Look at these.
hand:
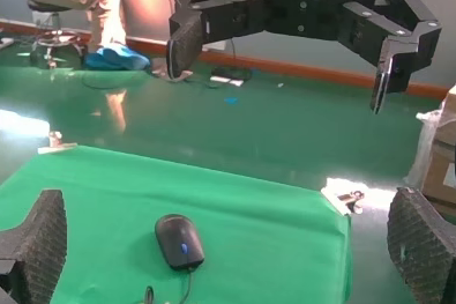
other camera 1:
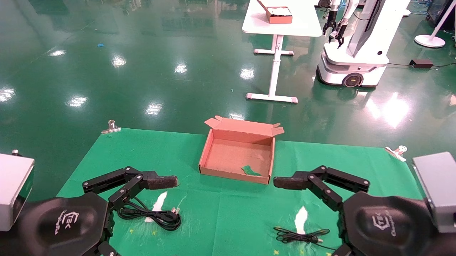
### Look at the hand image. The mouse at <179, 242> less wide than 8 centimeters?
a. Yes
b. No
a.

